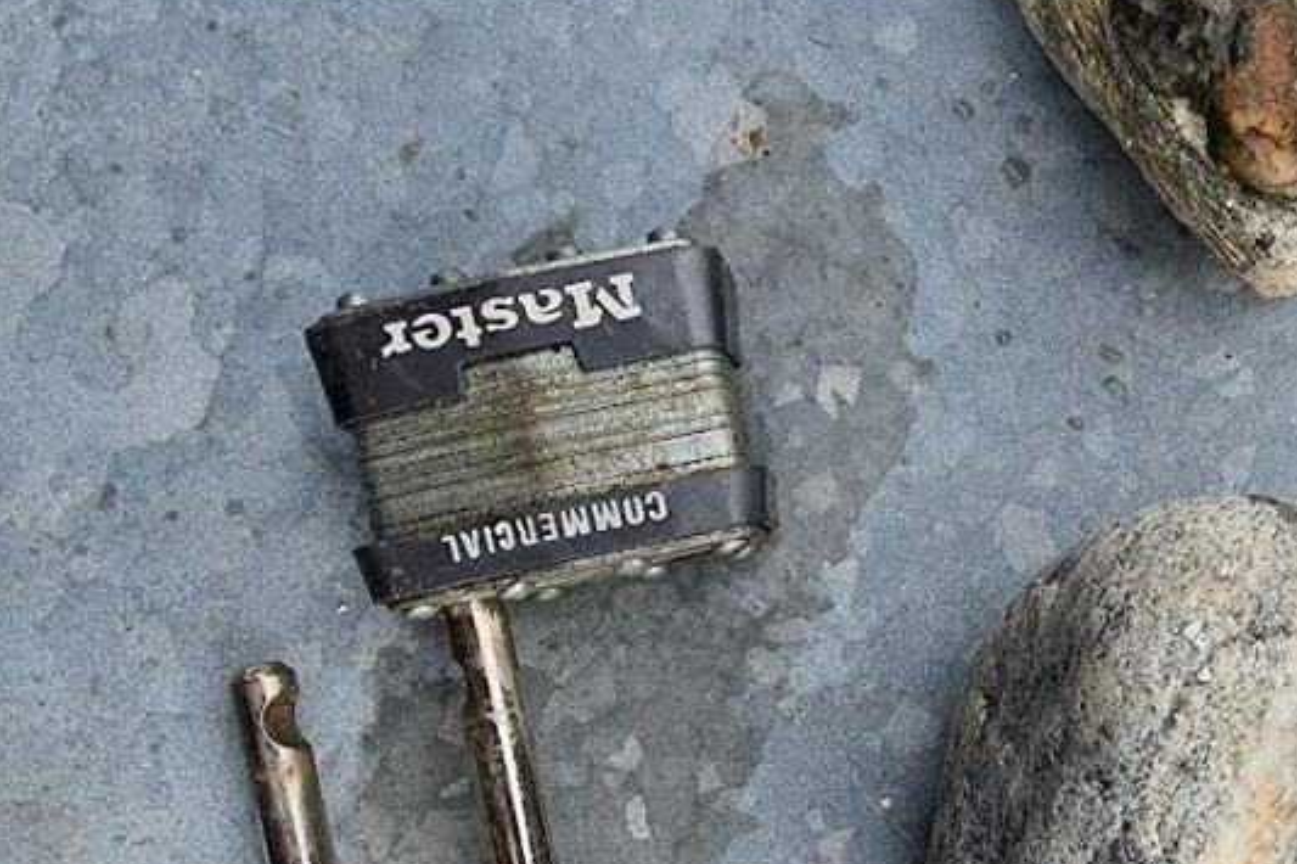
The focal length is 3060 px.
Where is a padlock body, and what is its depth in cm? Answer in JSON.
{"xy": [546, 427], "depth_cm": 34.5}
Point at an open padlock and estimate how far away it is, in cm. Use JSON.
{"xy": [458, 536], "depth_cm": 34.7}
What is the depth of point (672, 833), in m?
0.375
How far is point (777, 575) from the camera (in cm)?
37.4
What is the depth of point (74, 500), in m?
0.370
